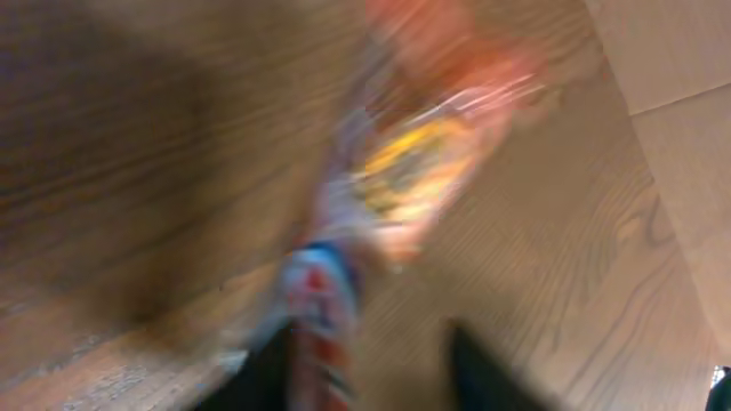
What is the depth gap between the gripper fingertips and the packet at (402, 171), along the approach direction only? A rough figure will do.
Answer:
16 centimetres.
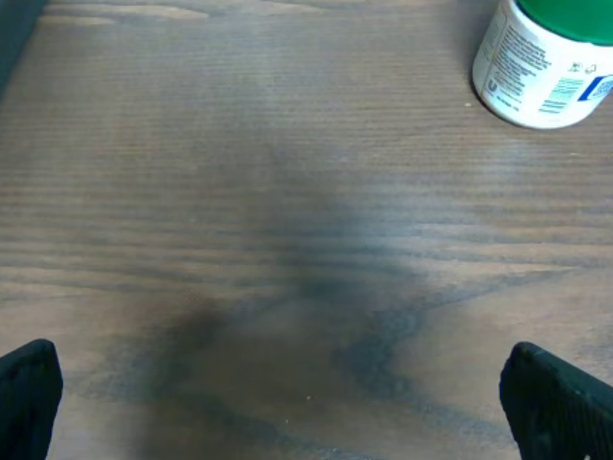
What is the depth gap between the gripper fingertips and the jar at (573, 43), along the approach direction only? A rough figure will do.
Answer:
13 centimetres.
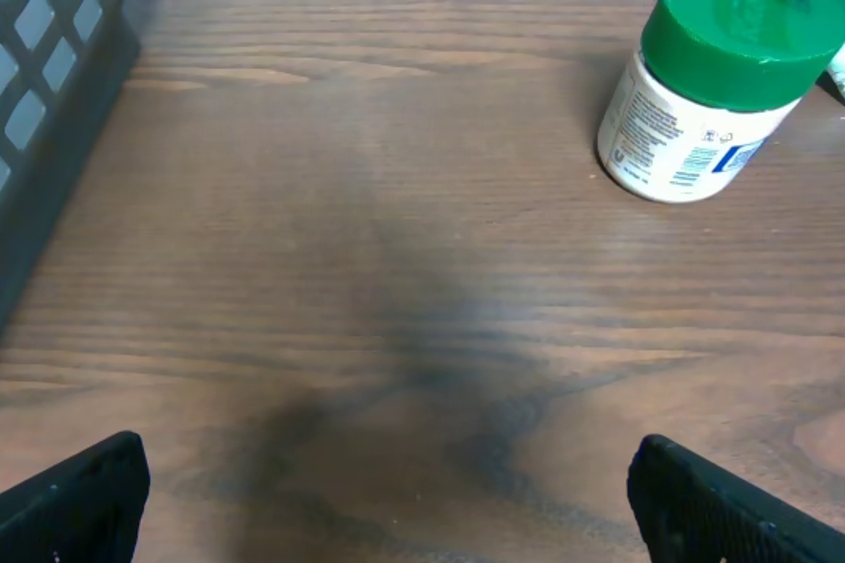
What is the depth gap between the gripper fingertips and the green-lidded white jar at (711, 94), along the approach direction only? A rough figure will do.
Answer:
13 centimetres.
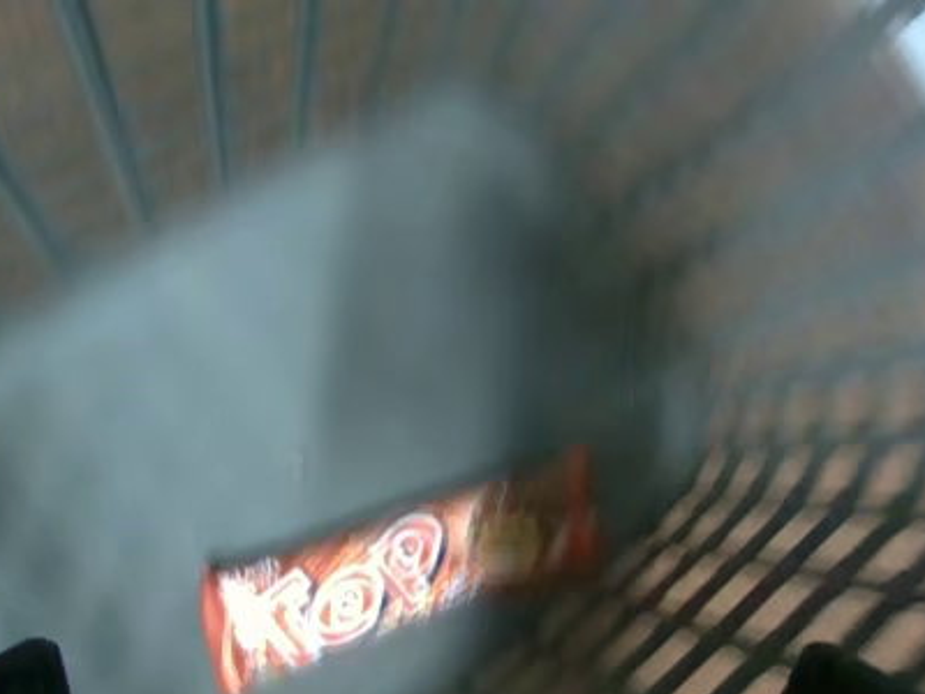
What is the depth gap between the gripper fingertips and the orange bar, along the approach direction only? A rough figure will do.
Answer:
18 centimetres.
